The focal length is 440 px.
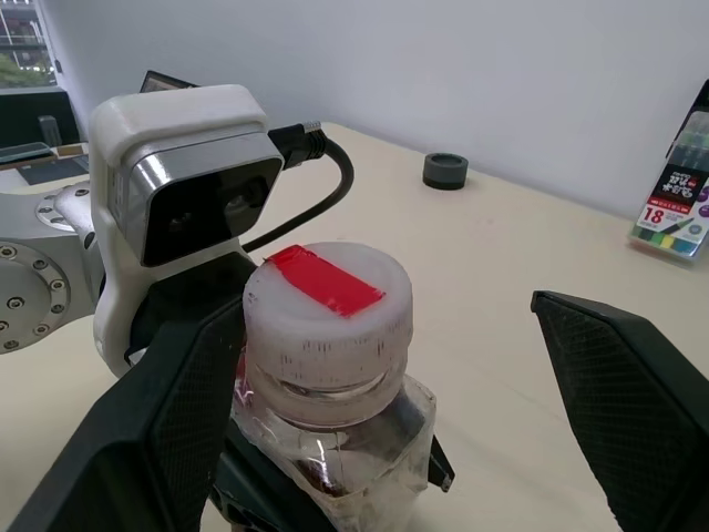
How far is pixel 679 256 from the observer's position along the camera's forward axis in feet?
1.69

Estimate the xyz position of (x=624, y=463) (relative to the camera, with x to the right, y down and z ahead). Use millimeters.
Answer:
(45, 33, 71)

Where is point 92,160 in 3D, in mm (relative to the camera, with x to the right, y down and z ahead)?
(-74, -30, 124)

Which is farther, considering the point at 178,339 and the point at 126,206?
the point at 126,206

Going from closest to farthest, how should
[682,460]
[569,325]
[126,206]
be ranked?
[682,460], [569,325], [126,206]

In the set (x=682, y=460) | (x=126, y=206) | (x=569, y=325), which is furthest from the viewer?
(x=126, y=206)

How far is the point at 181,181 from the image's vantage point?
110 mm

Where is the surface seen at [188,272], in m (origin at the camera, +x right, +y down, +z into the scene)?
(-0.060, 0.002, 0.161)

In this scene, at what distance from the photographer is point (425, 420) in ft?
0.42

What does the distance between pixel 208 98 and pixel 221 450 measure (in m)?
0.10

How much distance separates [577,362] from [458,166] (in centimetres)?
59.0

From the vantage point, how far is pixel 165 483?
0.202ft

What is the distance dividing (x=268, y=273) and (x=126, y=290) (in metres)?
0.07

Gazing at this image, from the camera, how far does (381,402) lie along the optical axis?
0.11 m

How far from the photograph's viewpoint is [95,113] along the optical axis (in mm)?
115

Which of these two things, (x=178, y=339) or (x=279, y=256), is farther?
(x=279, y=256)

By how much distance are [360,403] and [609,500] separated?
2.11 inches

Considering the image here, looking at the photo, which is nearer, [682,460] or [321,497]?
[682,460]

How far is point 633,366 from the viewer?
70 mm

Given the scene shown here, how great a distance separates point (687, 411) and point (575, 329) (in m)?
0.03

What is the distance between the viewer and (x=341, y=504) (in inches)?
4.47

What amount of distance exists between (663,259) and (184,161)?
57.0cm

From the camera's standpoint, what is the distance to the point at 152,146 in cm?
11.1
